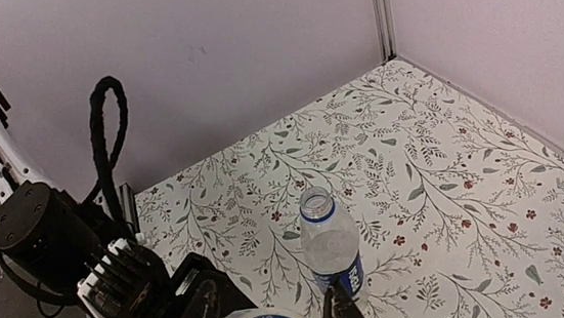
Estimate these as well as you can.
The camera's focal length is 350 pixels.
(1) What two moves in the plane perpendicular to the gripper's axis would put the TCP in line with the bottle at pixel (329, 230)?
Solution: 5.3 centimetres to the right; 12.6 centimetres down
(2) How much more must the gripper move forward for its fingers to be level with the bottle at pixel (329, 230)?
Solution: roughly 15.8 centimetres
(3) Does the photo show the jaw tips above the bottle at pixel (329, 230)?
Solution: no
